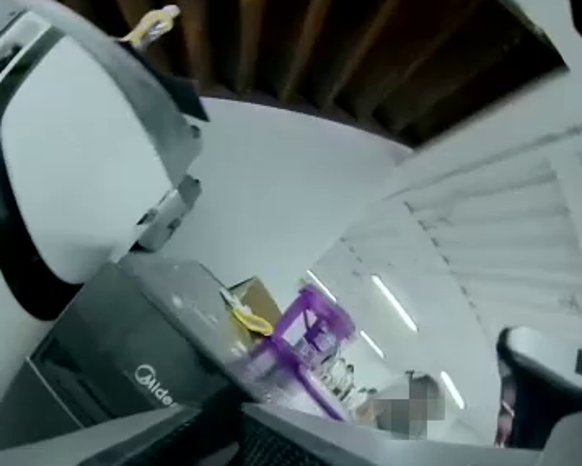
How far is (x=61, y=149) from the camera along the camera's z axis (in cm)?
26.1

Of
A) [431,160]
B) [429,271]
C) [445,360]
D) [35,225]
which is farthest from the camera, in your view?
[445,360]

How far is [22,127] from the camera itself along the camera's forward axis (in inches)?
8.77

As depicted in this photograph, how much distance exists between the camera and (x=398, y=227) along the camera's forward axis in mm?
2984

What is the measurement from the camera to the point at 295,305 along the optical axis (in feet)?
1.844

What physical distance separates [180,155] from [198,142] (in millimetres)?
85

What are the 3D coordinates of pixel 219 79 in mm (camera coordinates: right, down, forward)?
(-418, -1044, 1530)

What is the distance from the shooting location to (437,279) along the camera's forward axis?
10.017ft

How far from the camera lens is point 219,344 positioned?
0.193 metres

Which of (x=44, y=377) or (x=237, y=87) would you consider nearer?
(x=44, y=377)

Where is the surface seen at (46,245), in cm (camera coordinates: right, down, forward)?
(-36.4, -0.1, 26.2)

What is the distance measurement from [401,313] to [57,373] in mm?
4716

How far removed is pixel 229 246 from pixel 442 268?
8.486ft

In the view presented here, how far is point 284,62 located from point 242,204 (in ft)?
2.813

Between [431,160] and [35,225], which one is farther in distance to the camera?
[431,160]

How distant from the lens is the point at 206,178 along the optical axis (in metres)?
1.492

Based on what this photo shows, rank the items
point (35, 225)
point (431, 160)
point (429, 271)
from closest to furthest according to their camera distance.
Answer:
1. point (35, 225)
2. point (431, 160)
3. point (429, 271)

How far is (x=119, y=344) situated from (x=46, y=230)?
0.280 metres

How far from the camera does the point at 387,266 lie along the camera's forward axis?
3825 millimetres

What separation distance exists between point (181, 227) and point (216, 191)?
0.309 meters

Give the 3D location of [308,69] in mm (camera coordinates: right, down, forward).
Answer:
(145, -989, 1451)

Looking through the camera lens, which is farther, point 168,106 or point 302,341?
point 302,341

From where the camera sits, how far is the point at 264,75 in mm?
1500
